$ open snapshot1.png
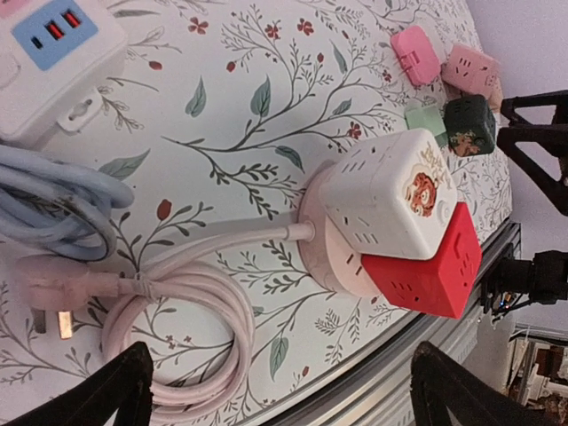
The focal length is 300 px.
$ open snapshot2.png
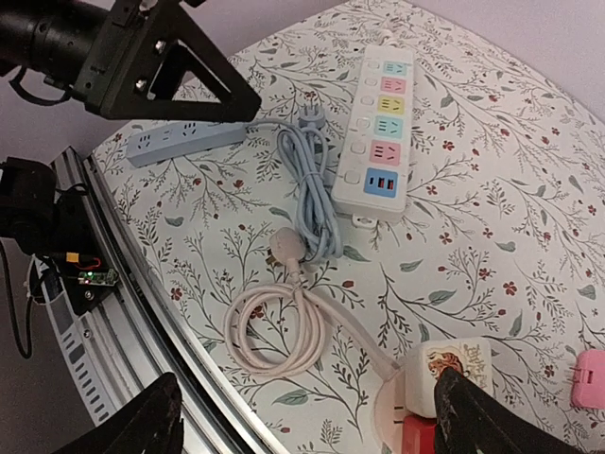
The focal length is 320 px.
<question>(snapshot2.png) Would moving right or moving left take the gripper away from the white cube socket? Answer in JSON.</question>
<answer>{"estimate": "left"}</answer>
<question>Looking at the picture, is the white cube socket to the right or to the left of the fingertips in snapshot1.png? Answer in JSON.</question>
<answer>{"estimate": "right"}</answer>
